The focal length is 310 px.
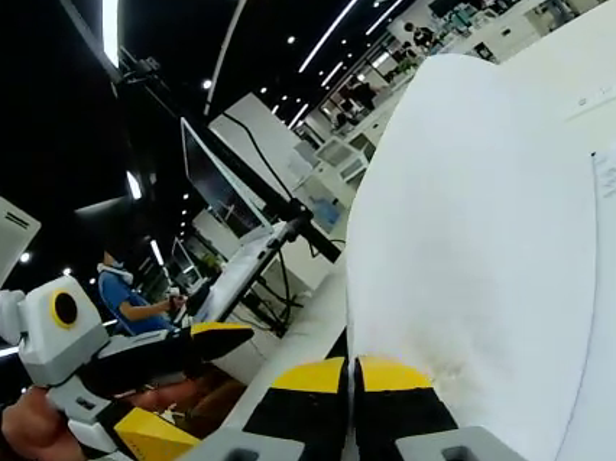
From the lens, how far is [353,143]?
3187mm

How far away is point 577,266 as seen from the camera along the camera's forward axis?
0.141 m

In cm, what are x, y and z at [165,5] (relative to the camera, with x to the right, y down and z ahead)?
(-146.9, -215.9, 213.7)

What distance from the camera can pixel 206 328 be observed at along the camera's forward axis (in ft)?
0.694

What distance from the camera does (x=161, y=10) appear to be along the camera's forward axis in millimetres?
2169

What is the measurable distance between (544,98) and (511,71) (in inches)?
13.30

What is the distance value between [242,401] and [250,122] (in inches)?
188.14

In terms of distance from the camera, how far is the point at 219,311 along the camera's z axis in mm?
459

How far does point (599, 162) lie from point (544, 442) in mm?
230

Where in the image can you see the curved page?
[476,236]

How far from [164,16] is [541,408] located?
349.9 cm

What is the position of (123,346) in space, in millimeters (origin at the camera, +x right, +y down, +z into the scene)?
(-149, 90, 198)

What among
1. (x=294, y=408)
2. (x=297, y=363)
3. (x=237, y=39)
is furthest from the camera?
(x=237, y=39)

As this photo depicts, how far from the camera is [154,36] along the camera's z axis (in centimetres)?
242.1

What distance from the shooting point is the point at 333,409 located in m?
0.071

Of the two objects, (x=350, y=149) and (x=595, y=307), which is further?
(x=350, y=149)

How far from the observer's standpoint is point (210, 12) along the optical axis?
2.669 metres

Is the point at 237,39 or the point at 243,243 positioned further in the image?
the point at 237,39
